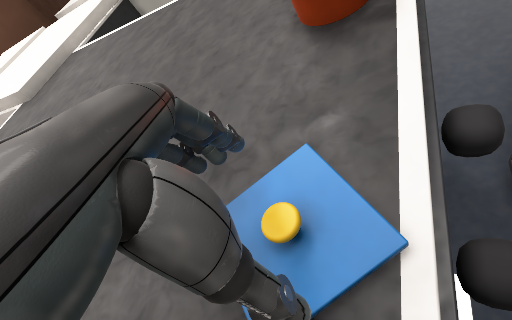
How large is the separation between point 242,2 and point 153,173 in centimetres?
63.5

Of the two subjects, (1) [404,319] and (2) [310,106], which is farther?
(2) [310,106]

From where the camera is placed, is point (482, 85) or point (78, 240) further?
point (482, 85)

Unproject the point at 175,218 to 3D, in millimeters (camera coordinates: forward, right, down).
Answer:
(86, -25, 18)

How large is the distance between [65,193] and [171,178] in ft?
0.10

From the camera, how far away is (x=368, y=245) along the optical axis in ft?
0.68

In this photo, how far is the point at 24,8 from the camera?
4.69 meters

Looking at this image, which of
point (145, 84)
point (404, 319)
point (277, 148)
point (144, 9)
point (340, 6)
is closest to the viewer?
point (145, 84)

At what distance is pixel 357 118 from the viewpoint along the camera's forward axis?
0.29 metres

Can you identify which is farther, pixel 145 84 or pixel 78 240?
pixel 145 84

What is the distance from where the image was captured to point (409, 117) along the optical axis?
26.1cm

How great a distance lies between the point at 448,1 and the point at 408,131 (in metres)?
1.96

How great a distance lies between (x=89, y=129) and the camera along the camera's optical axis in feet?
0.27

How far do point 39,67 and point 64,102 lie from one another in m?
0.43

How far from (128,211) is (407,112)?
0.27 meters

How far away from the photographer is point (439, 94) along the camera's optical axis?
133.6 cm

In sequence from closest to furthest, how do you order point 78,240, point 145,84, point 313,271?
point 78,240 < point 145,84 < point 313,271

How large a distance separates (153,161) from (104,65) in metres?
0.93

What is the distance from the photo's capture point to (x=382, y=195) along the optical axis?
23.2cm

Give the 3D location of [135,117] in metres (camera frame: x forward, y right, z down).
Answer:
(0.099, -0.043, -0.015)

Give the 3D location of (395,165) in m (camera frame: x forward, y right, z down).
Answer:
(0.241, 0.122, 0.005)

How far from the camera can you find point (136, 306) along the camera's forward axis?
11.36 inches

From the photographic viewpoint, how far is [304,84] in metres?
0.36
